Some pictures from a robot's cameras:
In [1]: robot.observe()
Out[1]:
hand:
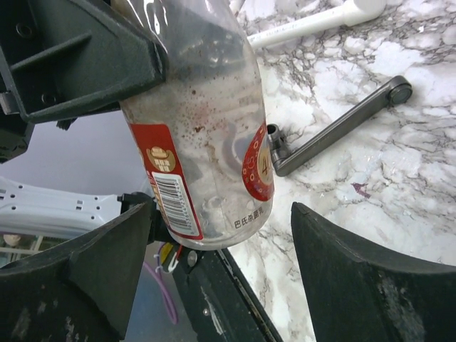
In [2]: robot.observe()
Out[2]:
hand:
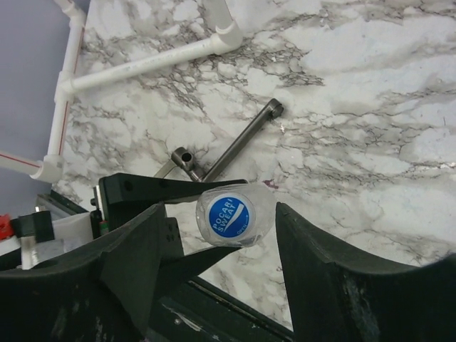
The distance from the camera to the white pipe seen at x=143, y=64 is 50 cm.
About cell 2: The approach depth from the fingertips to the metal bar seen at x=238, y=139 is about 25 cm.
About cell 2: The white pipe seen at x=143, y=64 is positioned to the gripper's left.
